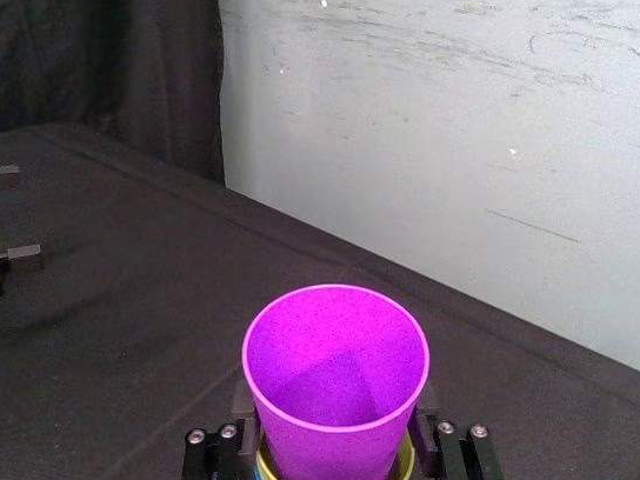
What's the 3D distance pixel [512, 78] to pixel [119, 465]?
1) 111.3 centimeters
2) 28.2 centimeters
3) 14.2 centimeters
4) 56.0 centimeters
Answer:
4) 56.0 centimeters
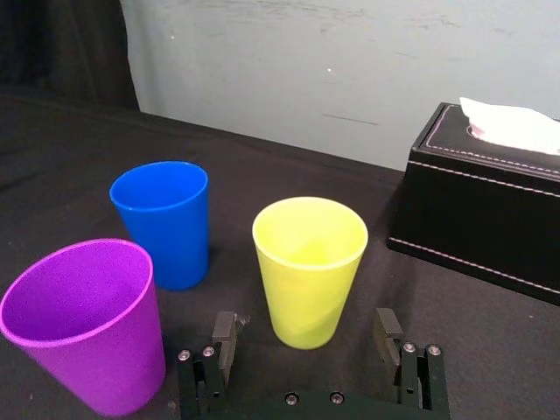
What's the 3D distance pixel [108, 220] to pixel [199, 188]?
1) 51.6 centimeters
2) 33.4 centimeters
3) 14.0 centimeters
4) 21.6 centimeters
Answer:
3) 14.0 centimeters
